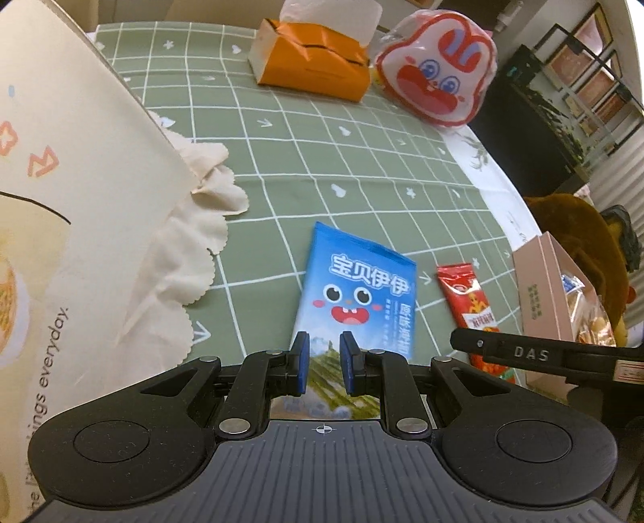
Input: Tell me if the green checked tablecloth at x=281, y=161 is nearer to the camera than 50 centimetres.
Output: Yes.
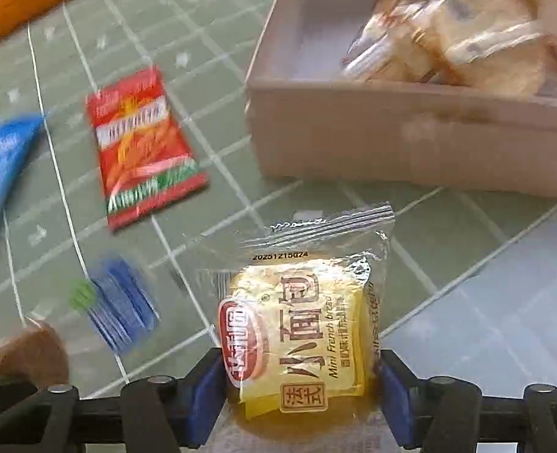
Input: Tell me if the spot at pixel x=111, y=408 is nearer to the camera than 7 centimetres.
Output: No.
